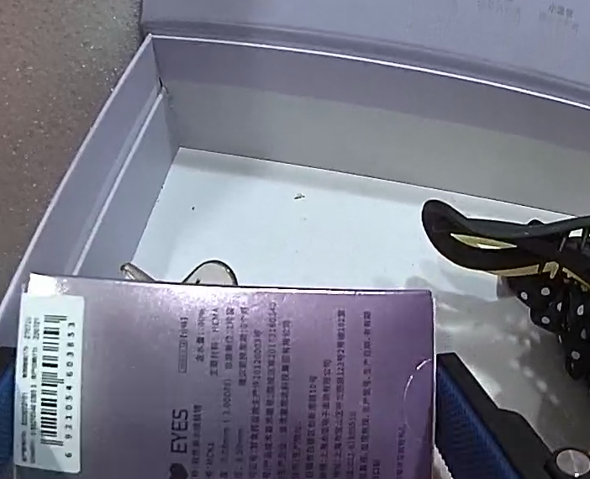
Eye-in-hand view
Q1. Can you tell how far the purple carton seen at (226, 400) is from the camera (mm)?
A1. 99 mm.

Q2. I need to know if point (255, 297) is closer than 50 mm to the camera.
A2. No.

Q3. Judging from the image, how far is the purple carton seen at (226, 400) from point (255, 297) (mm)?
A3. 22 mm.

